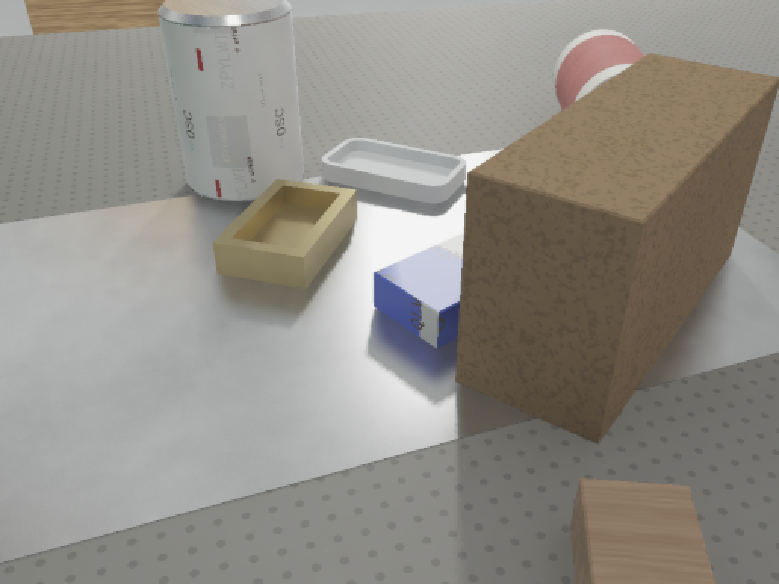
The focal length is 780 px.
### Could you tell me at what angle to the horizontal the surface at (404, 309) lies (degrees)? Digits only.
90

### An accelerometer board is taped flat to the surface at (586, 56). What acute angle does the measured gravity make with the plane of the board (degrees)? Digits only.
52

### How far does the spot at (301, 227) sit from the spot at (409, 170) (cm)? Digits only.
10.5

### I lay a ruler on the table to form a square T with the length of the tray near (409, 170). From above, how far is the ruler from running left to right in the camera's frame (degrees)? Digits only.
63

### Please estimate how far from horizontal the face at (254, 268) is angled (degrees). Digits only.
90

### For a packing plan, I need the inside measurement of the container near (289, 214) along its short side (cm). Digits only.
3.6

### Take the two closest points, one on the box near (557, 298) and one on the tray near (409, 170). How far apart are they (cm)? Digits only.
9.8

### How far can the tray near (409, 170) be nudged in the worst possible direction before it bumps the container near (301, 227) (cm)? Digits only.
3.7

